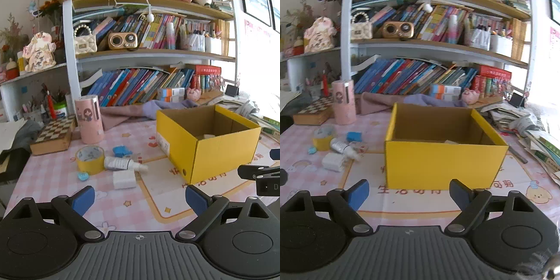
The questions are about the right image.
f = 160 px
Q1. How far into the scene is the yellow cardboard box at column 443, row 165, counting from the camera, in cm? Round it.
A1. 30 cm

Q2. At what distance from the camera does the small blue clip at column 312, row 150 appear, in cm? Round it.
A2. 39 cm

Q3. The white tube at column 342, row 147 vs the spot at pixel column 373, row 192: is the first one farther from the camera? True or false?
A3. true

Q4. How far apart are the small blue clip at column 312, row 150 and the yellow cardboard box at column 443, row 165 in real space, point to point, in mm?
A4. 368 mm

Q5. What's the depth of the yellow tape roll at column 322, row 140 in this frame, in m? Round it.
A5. 0.39 m

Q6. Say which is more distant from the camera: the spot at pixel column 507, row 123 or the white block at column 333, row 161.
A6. the spot at pixel column 507, row 123

